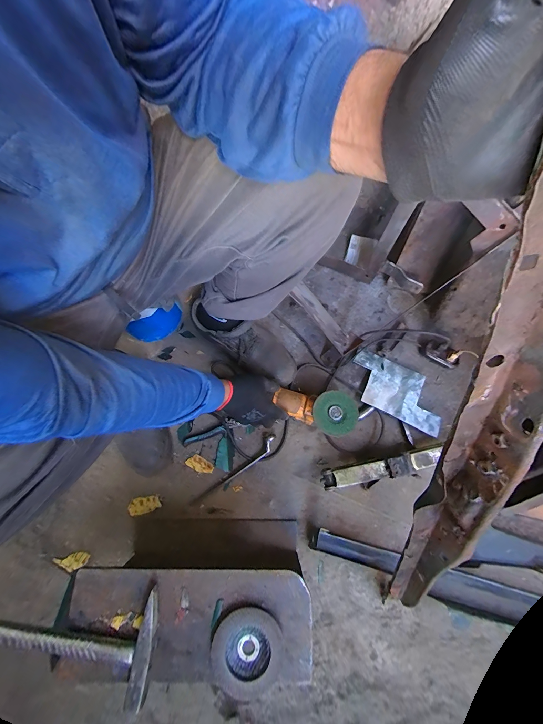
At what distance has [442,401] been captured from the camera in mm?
694

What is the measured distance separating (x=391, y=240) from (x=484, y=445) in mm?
565

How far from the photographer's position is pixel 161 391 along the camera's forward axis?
1.174 feet

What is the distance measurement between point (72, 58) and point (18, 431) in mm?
291

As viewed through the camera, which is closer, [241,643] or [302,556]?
[241,643]

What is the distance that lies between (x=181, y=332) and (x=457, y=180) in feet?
2.254

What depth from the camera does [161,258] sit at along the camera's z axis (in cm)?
37.7

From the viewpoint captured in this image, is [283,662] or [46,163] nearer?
[46,163]

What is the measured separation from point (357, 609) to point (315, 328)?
639 millimetres

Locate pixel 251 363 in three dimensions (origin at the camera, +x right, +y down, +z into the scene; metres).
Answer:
(-0.048, 0.005, 0.655)

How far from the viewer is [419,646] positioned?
0.552 m

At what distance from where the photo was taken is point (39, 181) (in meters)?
0.210

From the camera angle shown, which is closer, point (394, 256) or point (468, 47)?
point (468, 47)

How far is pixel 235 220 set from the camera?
33.3cm

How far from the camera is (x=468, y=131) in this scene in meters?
0.143

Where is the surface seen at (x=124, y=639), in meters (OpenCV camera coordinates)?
(-0.188, 0.356, 0.351)

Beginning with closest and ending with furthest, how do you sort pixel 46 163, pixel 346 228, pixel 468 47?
pixel 468 47 → pixel 46 163 → pixel 346 228

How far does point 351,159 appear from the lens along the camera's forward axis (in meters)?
0.210

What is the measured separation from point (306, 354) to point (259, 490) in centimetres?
35.4

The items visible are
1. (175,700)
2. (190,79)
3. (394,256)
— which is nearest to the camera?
(190,79)

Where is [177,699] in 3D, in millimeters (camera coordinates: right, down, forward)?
(-175, 630, 511)

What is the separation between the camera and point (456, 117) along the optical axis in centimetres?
13.7

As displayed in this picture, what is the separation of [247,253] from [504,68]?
0.907 feet
